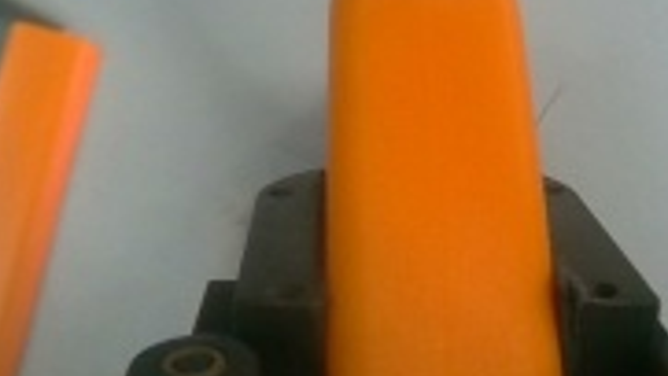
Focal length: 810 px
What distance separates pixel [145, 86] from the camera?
16.0 cm
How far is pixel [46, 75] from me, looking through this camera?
15.5 cm
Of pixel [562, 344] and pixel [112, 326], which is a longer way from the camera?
pixel [112, 326]
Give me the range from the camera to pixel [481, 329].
7.7 cm
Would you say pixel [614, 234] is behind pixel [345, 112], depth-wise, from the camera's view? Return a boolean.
true
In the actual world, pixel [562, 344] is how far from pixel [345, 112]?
3.3 cm
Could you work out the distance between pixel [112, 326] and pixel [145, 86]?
4.8 cm
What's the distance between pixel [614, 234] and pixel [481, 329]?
8.5 cm
